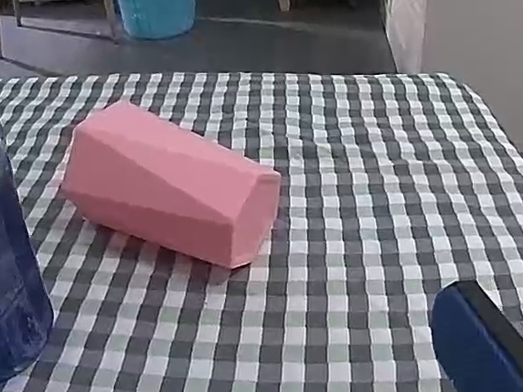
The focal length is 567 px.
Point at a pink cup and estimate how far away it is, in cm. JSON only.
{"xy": [169, 185], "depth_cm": 25.8}
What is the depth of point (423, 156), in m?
0.350
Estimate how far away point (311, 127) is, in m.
0.392
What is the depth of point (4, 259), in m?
0.197
